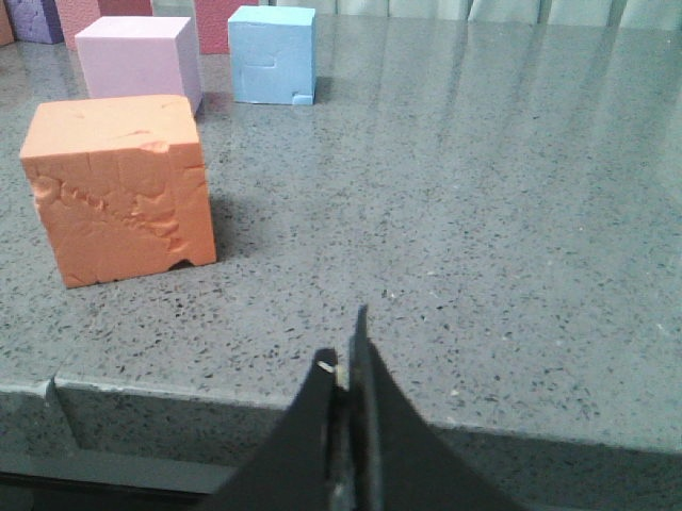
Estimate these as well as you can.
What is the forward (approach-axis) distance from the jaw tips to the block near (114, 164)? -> approximately 0.098m
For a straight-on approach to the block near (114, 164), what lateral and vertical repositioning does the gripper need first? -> 0.088m to the left, 0.029m up
